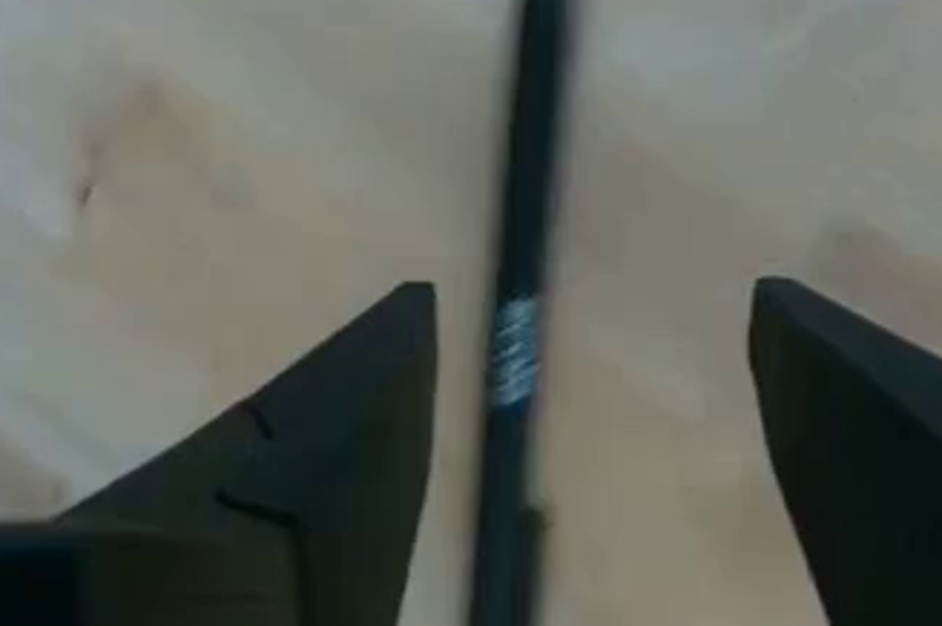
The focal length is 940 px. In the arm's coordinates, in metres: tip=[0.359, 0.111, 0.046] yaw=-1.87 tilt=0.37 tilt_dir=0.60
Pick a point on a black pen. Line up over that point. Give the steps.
Black pen: at (527, 236)
Where the gripper would land: (689, 239)
Offset right in the picture ≈ -0.029 m
Offset up in the picture ≈ -0.001 m
Picture right, in the arm's axes = (cos(yaw), sin(yaw)) = (cos(-1.87), sin(-1.87)) = (-0.295, -0.956)
Picture up, in the arm's axes = (-sin(yaw), cos(yaw)) = (0.956, -0.295)
Move = offset right × picture right + offset up × picture up = -0.029 × (-0.295, -0.956) + (-0.001) × (0.956, -0.295) = (0.008, 0.028) m
Target = tip + move = (0.359, 0.111) + (0.008, 0.028) = (0.367, 0.139) m
Length of the move = √(0.008² + 0.028²) = 0.029 m
Already lined up (within 0.02 m)? 0.029 ≥ 0.02, so no
